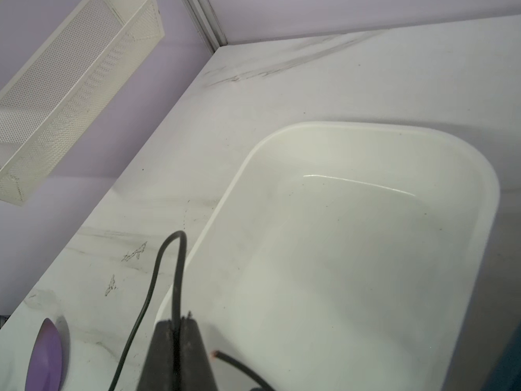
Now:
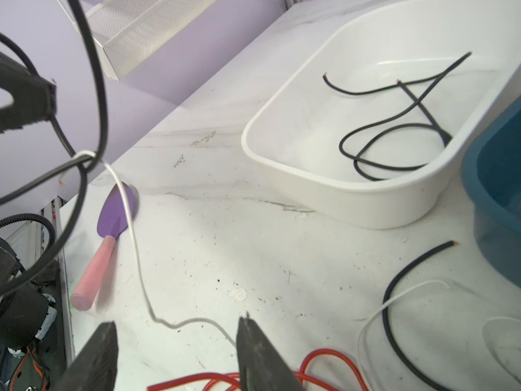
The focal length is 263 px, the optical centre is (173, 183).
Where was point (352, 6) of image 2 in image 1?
[275, 63]
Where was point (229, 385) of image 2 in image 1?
out of view
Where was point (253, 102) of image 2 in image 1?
[183, 201]
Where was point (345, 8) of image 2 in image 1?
[269, 65]
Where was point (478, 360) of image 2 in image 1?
out of view
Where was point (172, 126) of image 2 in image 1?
[105, 221]
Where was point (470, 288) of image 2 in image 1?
out of view
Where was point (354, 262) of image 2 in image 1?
out of view
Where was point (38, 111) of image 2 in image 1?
moved
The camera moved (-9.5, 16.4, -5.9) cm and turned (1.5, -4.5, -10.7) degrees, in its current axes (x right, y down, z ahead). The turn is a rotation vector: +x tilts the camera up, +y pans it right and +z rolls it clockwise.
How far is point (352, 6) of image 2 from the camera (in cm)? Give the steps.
In image 1: (275, 63)
Lens distortion: small, but non-square pixels can throw off triangulation
Estimated depth ~ 47.4 cm
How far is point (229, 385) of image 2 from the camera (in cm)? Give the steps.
In image 1: out of view, so can't triangulate
Estimated depth ~ 19.5 cm
